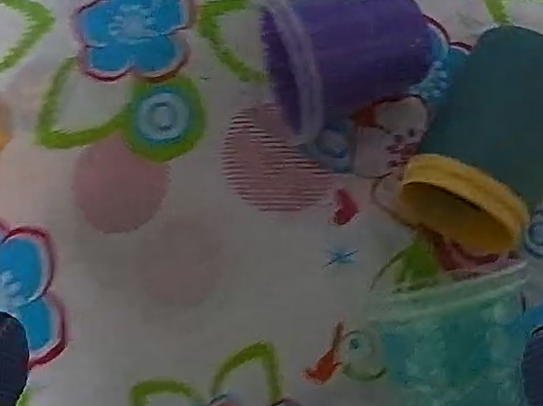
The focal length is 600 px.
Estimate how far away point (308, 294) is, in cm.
29.5
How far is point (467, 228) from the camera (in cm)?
29.6
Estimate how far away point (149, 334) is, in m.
0.29
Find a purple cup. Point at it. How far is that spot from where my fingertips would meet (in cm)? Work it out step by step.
Where the fingertips would meet: pixel (269, 300), depth ≈ 13.1 cm
Purple cup: pixel (338, 57), depth ≈ 27.4 cm
Ahead = object depth - fingertip depth = 27.4 - 13.1 = 14.3 cm
Right of the fingertips ≈ 3.2 cm
Down from the fingertips ≈ -7.5 cm
Total distance = sqrt(ahead^2 + right^2 + down^2) = sqrt(14.3^2 + 3.2^2 + (-7.5)^2) = 16.5 cm
